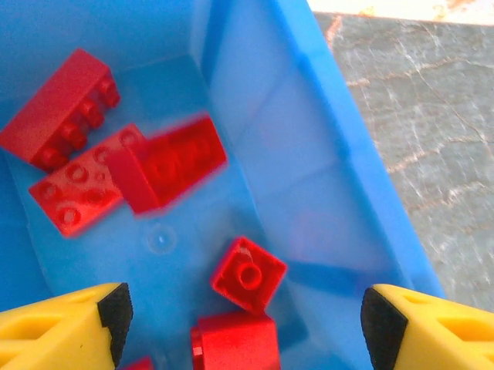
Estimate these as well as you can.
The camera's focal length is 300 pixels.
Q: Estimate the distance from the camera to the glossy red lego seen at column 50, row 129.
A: 150 millimeters
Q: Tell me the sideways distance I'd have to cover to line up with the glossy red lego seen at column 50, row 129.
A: left by 99 millimeters
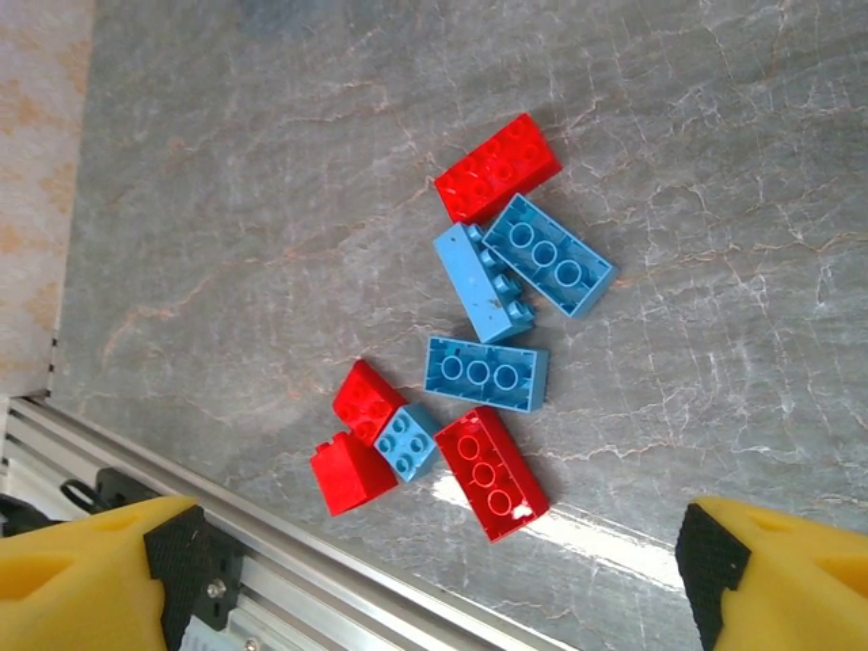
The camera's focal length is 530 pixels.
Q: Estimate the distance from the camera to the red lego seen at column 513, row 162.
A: 279 millimeters
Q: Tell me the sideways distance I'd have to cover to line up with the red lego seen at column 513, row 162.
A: right by 38 millimeters
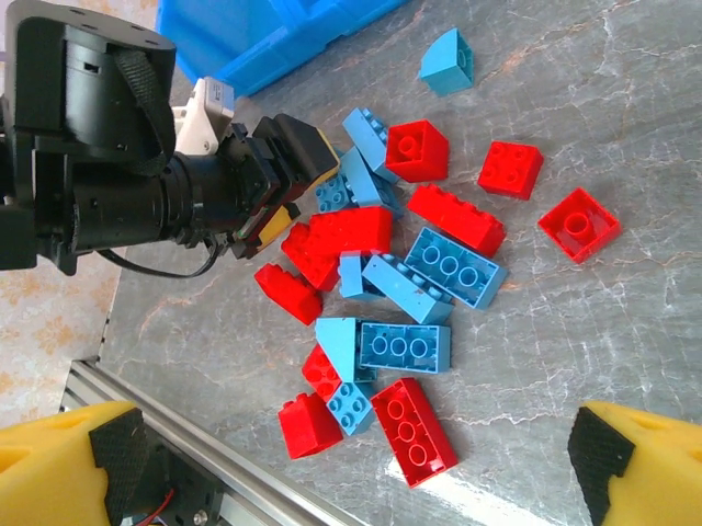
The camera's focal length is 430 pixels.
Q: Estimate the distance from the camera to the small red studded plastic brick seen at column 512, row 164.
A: 282 millimeters
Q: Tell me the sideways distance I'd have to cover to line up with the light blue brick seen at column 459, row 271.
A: right by 70 millimeters
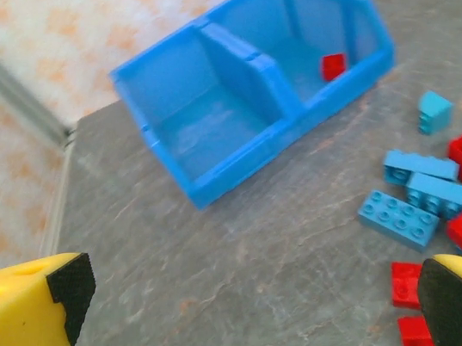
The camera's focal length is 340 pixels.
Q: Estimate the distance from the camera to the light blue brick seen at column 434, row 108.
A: 362 millimeters
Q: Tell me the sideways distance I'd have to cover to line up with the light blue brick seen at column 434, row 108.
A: right by 191 millimeters
